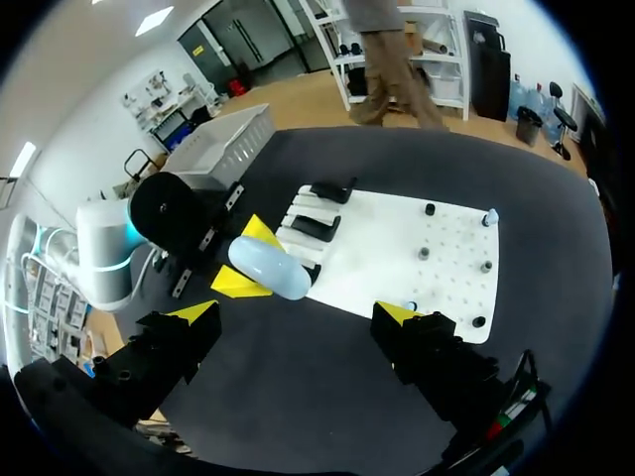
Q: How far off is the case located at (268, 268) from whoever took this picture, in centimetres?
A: Roughly 11.2 cm.
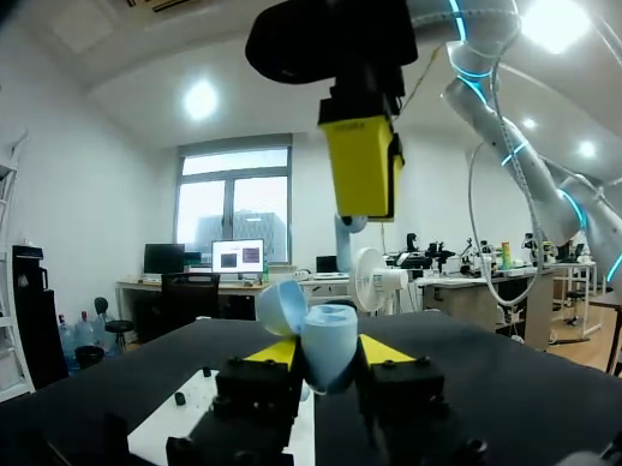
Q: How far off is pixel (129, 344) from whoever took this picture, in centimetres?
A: Roughly 191.3 cm.
